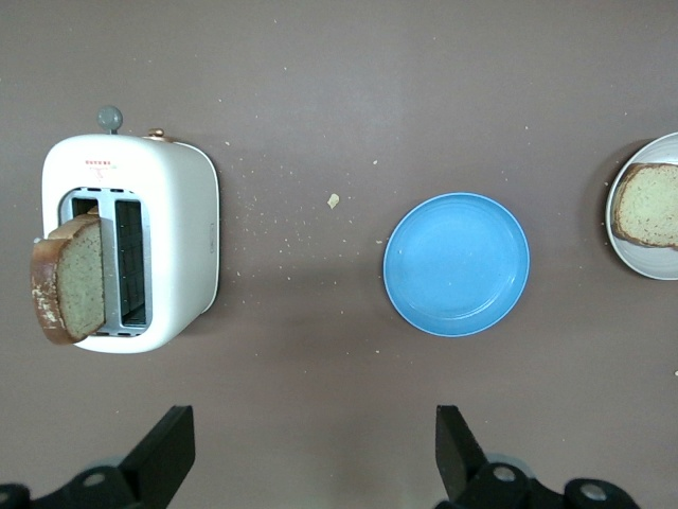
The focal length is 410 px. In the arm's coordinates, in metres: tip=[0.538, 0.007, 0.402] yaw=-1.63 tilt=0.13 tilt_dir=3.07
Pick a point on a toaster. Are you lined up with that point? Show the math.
Toaster: at (181, 244)
Going straight down, the gripper lands at: (335, 240)
Gap right in the image ≈ -0.156 m
Gap up in the image ≈ 0.024 m
Image right, in the arm's axes = (cos(yaw), sin(yaw)) = (cos(-1.63), sin(-1.63)) = (-0.059, -0.998)
Image up, in the arm's axes = (-sin(yaw), cos(yaw)) = (0.998, -0.059)
Move = gap right × image right + gap up × image up = -0.156 × (-0.059, -0.998) + 0.024 × (0.998, -0.059) = (0.033, 0.154) m
Goal = tip + move = (0.538, 0.007) + (0.033, 0.154) = (0.571, 0.161) m
Length of the move = √(0.033² + 0.154²) = 0.157 m
Lined up (within 0.02 m)? 0.157 ≥ 0.02, so no
